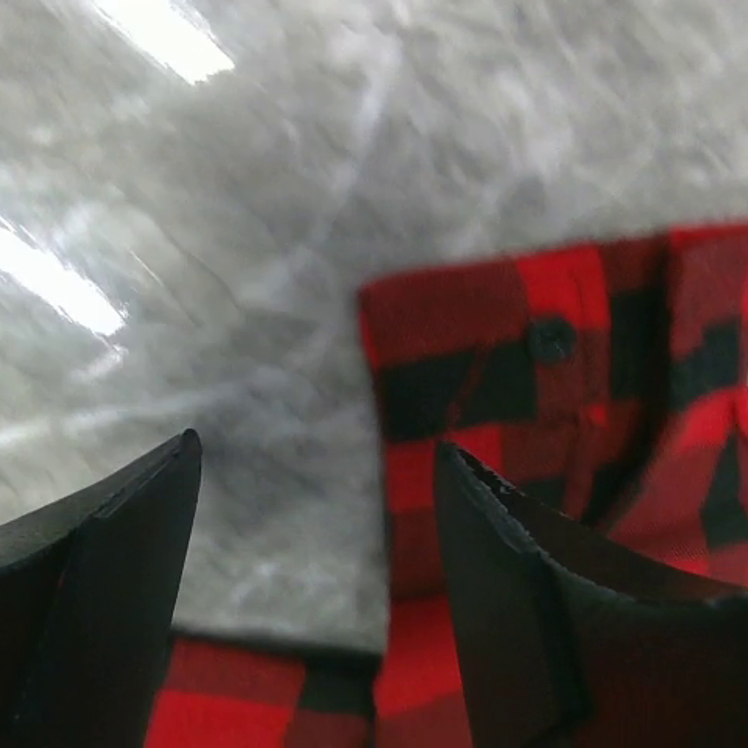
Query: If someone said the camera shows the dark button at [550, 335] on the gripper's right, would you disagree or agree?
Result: agree
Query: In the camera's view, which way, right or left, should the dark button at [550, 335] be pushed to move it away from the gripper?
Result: right
